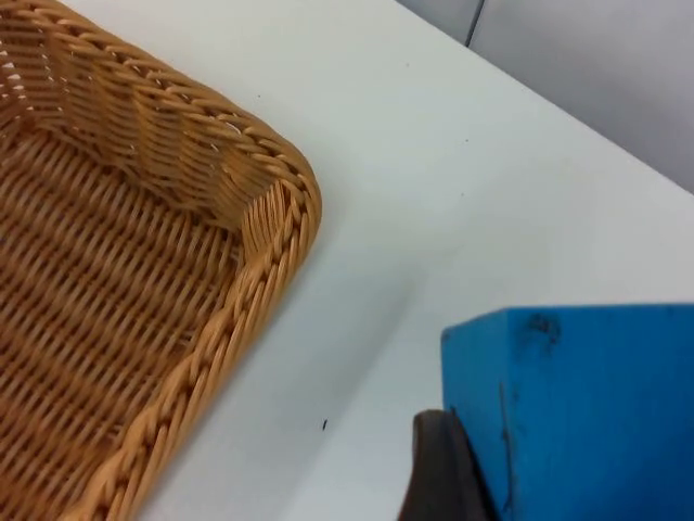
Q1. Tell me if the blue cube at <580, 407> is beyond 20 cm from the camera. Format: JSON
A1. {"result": false}

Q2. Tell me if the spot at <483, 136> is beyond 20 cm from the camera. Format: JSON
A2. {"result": true}

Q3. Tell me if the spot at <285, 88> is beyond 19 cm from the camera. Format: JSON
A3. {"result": true}

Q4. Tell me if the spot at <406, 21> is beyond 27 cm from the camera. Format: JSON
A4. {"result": true}

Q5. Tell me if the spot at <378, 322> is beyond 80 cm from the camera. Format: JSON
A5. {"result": false}

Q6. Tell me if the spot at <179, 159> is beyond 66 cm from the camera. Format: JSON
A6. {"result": false}

